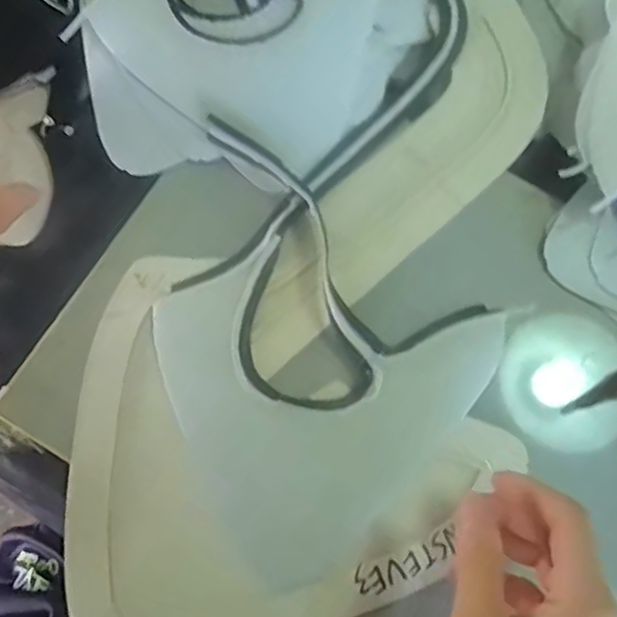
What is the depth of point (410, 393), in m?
0.347
